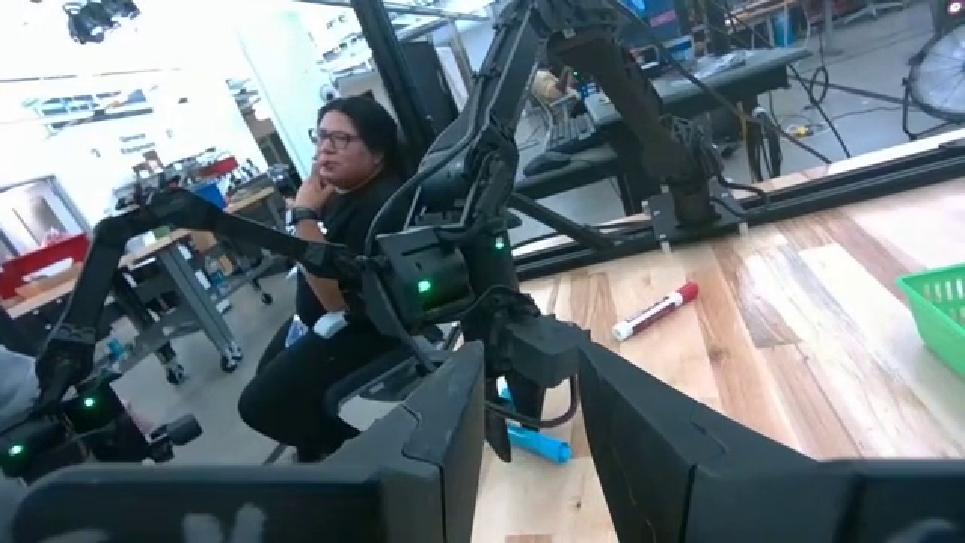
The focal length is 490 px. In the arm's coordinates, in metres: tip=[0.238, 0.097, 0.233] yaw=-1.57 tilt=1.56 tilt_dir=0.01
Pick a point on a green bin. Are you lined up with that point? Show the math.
Green bin: pixel (932, 287)
Going straight down, the gripper lands: below the picture
Error right in the picture ≈ 0.304 m
Error up in the picture ≈ 0.265 m
Picture right, in the arm's axes = (cos(yaw), sin(yaw)) = (cos(-1.57), sin(-1.57)) = (0.001, -1.000)
Picture up, in the arm's axes = (-sin(yaw), cos(yaw)) = (1.000, 0.001)
Move = error right * picture right + error up * picture up = 0.304 * (0.001, -1.000) + 0.265 * (1.000, 0.001) = (0.265, -0.304) m
New position = tip + move = (0.238, 0.097) + (0.265, -0.304) = (0.503, -0.207) m
Length of the move = sqrt(0.265^2 + (-0.304)^2) = 0.403 m
Lined up (within 0.02 m)? 0.403 >= 0.02, so no
